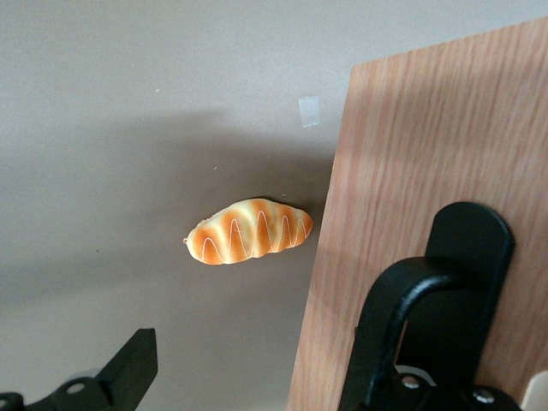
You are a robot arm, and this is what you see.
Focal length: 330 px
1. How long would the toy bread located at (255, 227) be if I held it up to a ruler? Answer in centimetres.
13.1 centimetres
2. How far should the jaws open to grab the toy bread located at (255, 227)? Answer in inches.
2.3 inches
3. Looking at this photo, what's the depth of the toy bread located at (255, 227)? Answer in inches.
12.9 inches
